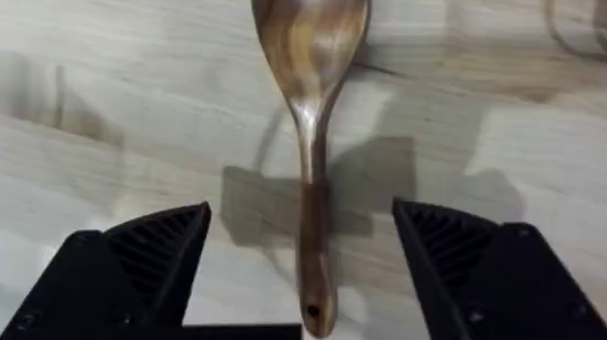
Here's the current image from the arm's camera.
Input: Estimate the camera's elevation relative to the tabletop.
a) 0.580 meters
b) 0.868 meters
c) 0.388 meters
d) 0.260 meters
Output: d) 0.260 meters
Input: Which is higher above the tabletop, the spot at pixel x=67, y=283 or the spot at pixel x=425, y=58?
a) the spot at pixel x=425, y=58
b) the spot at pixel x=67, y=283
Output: b) the spot at pixel x=67, y=283
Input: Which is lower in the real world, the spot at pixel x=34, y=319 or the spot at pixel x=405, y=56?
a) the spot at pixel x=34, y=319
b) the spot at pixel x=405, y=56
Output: b) the spot at pixel x=405, y=56
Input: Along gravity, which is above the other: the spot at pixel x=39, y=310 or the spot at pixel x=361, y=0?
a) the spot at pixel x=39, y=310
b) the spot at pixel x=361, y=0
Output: a) the spot at pixel x=39, y=310
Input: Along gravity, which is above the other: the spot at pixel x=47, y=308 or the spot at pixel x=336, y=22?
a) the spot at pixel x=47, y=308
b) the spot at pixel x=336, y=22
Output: a) the spot at pixel x=47, y=308
